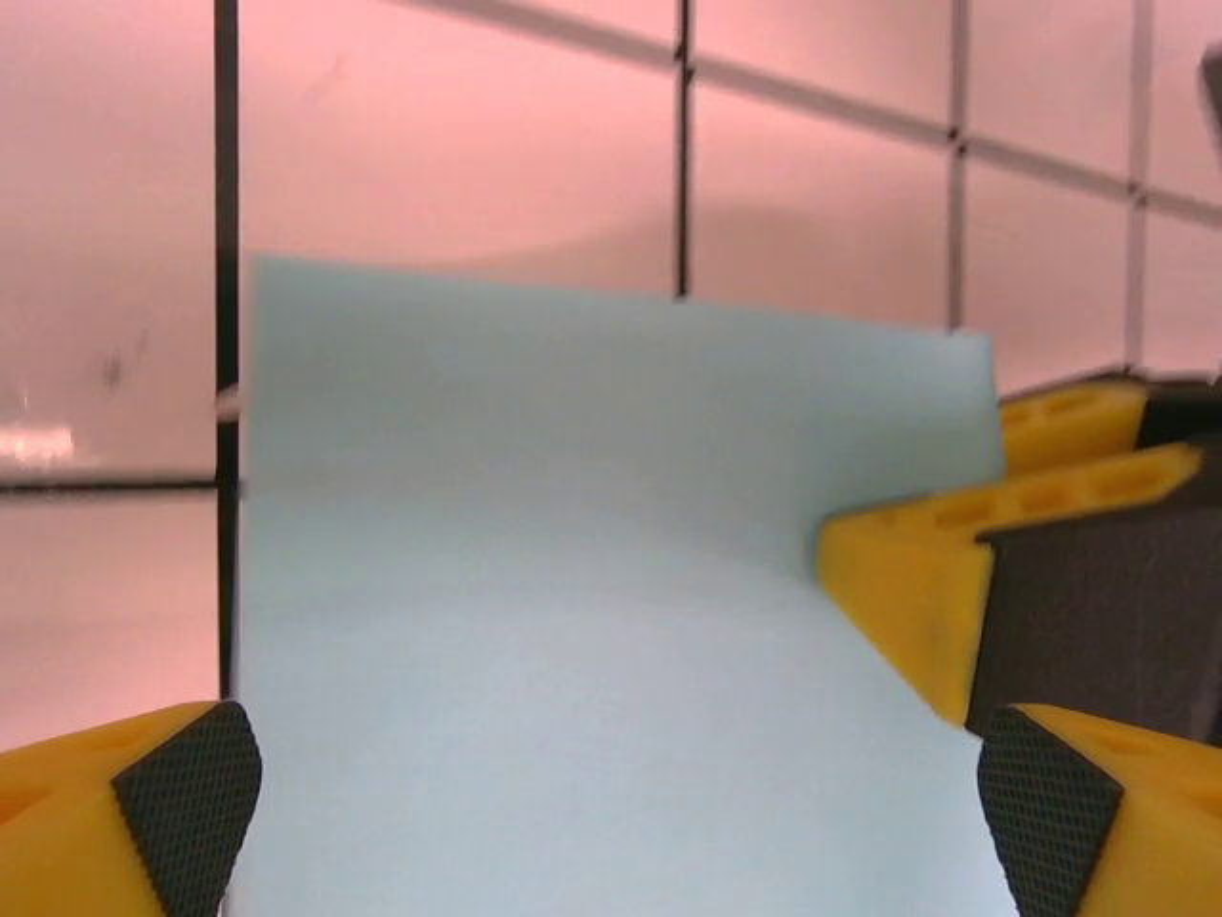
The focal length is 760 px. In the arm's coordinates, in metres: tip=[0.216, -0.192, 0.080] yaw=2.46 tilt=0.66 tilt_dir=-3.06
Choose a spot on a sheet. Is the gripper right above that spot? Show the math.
Sheet: at (575, 633)
Going straight down, the gripper lands at: (442, 619)
Gap right in the image ≈ 0.030 m
Gap up in the image ≈ -0.007 m
Image right, in the arm's axes = (cos(yaw), sin(yaw)) = (cos(2.46), sin(2.46)) = (-0.777, 0.630)
Image up, in the arm's axes = (-sin(yaw), cos(yaw)) = (-0.630, -0.777)
Move = gap right * image right + gap up * image up = 0.030 * (-0.777, 0.630) + (-0.007) * (-0.630, -0.777) = (-0.019, 0.024) m
New position = tip + move = (0.216, -0.192) + (-0.019, 0.024) = (0.197, -0.168) m
Distance to move = sqrt((-0.019)^2 + 0.024^2) = 0.031 m
Lined up (within 0.02 m)? 0.031 >= 0.02, so no
